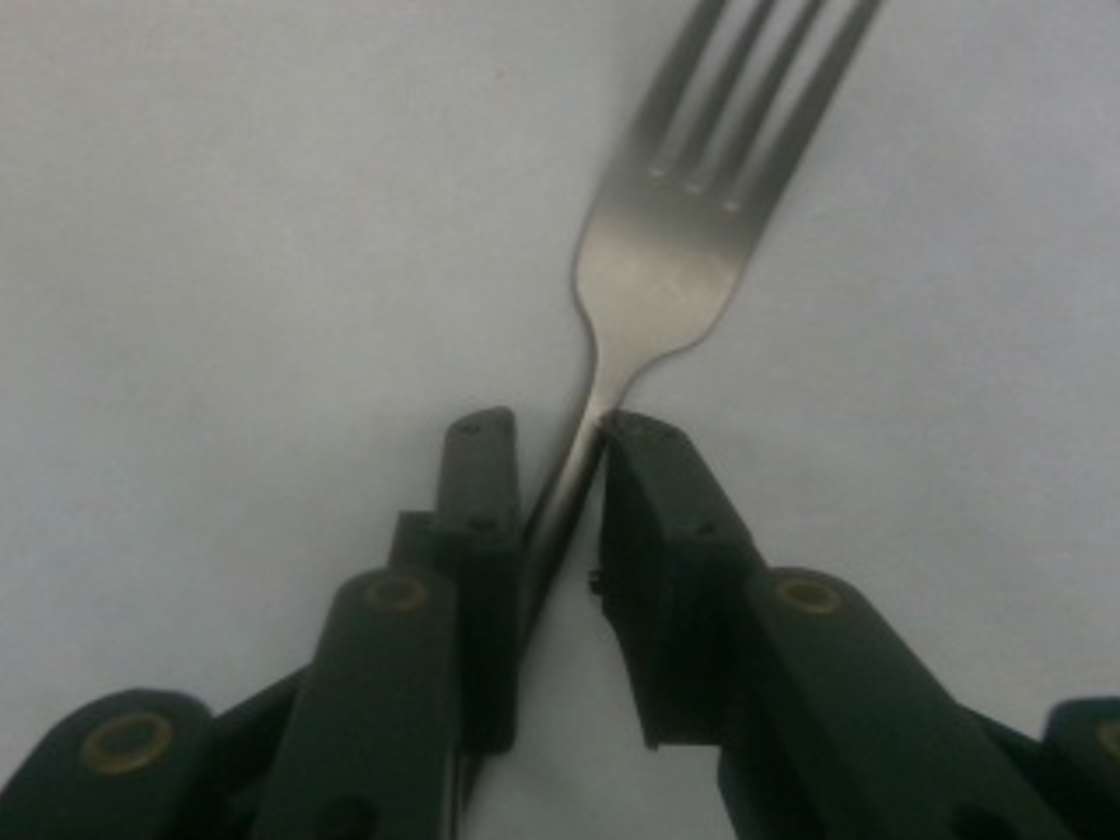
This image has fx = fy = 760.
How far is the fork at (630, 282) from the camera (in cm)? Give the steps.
True size ~ 2.1 cm
Opposite edges: (580, 257), (711, 324)
Size in the image = sqrt((711 - 580)**2 + (324 - 257)**2) = 147 px
Depth = focal length * true size / size in the image = 760 * 2.1 / 147 = 10.9 cm
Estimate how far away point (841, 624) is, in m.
0.060
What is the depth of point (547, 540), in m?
0.104
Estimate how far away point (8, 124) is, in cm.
10.7
